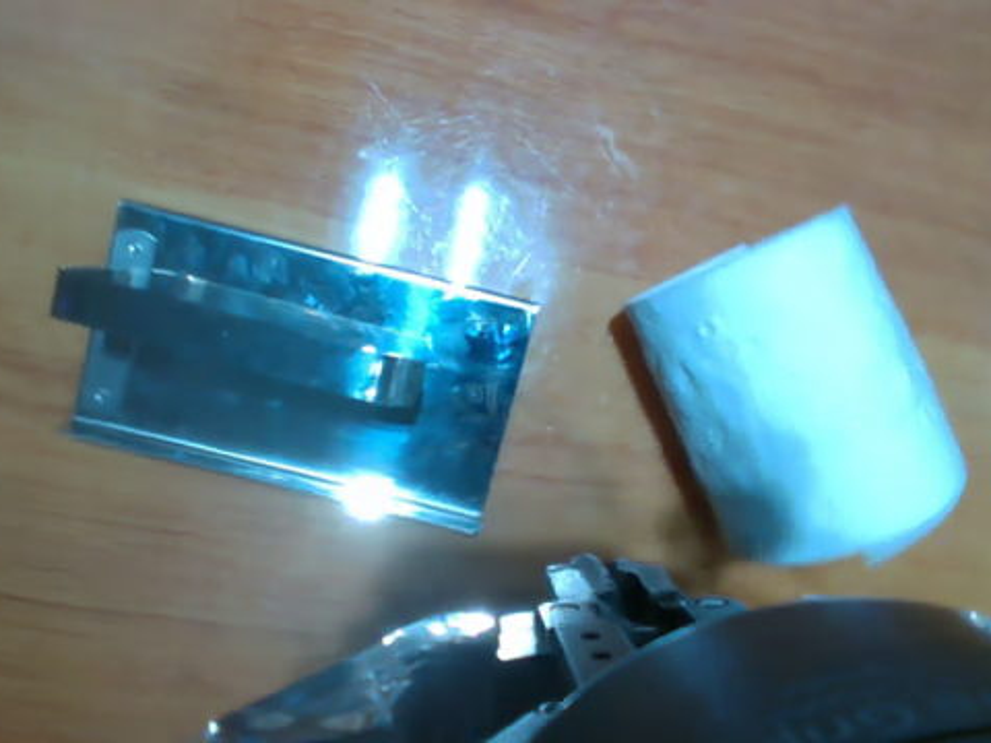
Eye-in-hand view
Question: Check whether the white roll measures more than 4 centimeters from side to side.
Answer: Yes.

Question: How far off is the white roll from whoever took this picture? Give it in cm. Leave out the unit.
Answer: 32.2

